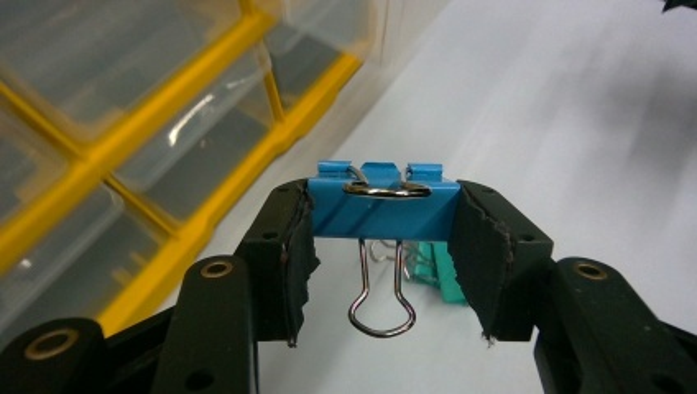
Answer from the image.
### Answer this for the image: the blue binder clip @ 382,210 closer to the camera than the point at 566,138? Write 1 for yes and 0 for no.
1

